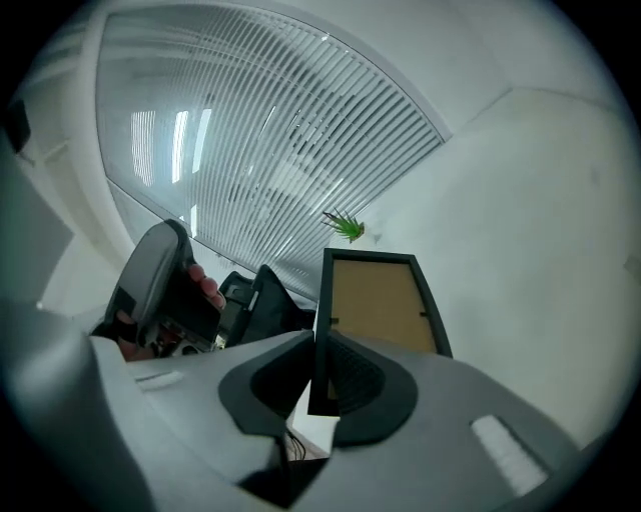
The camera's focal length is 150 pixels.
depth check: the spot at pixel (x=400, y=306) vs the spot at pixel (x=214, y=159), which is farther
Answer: Comparing how far the spot at pixel (x=400, y=306) and the spot at pixel (x=214, y=159) are from the camera, the farther is the spot at pixel (x=214, y=159).
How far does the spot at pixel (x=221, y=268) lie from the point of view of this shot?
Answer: The spot at pixel (x=221, y=268) is at a depth of 40.0 inches.
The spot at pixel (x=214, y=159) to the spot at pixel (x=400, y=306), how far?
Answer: Taking depth into account, the spot at pixel (x=214, y=159) and the spot at pixel (x=400, y=306) are 27.8 inches apart.
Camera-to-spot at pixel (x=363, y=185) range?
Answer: The z-distance from the camera to the spot at pixel (x=363, y=185) is 18.5 inches.
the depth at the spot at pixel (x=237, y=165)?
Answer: From where the picture was taken, the spot at pixel (x=237, y=165) is about 18.6 inches away.
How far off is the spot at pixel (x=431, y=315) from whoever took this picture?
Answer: The z-distance from the camera to the spot at pixel (x=431, y=315) is 4.4 inches.
